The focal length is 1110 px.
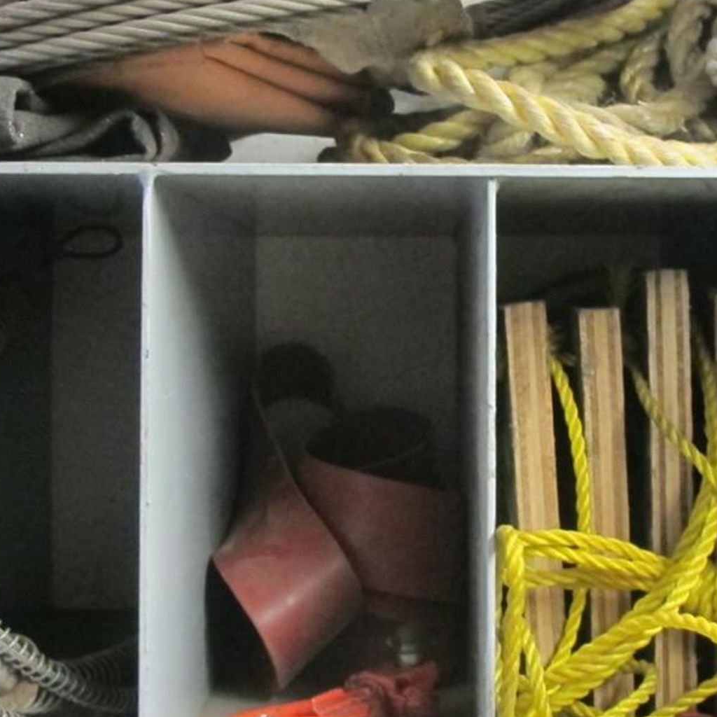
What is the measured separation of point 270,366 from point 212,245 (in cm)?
24

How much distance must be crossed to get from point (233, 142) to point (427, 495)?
1.32ft

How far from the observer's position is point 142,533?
76cm

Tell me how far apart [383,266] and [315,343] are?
0.36 feet

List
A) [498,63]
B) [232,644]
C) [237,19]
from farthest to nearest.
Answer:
[232,644] > [498,63] > [237,19]

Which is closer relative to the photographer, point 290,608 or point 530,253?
point 290,608

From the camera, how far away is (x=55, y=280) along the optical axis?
119 centimetres

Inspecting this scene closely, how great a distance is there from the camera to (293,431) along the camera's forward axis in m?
1.21

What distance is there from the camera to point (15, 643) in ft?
2.65

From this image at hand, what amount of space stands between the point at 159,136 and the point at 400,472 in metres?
0.43

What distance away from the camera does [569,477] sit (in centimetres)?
90

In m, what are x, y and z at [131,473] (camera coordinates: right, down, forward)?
(-0.24, 0.12, 1.20)

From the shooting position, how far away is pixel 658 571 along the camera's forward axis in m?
0.80

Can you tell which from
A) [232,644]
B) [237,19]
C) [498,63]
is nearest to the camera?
[237,19]

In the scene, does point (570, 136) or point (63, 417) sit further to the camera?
point (63, 417)

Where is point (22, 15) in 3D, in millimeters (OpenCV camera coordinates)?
(-216, -221, 716)

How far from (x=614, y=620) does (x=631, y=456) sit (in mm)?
148

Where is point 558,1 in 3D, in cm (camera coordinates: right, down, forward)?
(17, -30, 89)

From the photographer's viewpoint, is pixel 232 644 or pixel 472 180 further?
pixel 232 644

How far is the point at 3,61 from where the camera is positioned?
0.73 m

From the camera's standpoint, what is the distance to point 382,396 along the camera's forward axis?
3.91 feet

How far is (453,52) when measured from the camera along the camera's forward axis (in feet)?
2.73

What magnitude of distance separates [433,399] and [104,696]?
47 cm
